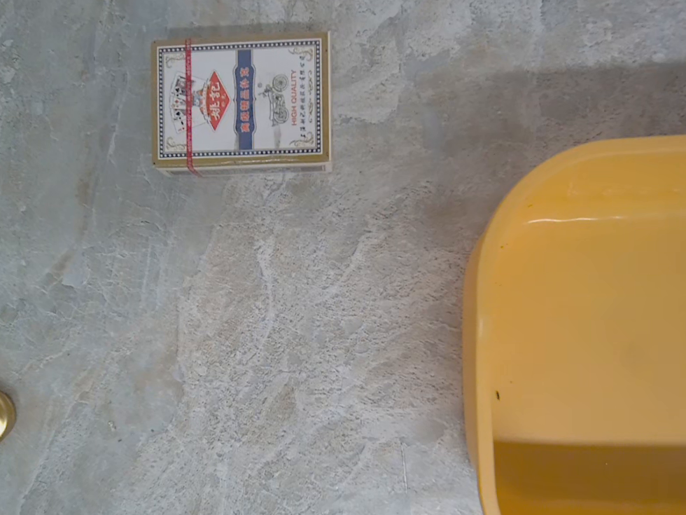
Prompt: depth of the card box
Give it in metres. Leave out the unit.
Response: 0.225

Prompt: What is the true length of the card box, not its size in pixels in metres? Leave out the unit.
Response: 0.085

